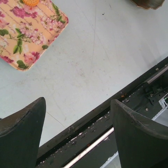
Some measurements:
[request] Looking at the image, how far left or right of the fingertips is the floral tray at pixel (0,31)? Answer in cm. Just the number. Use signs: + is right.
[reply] -19.6
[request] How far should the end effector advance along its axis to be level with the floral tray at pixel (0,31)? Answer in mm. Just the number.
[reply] 260
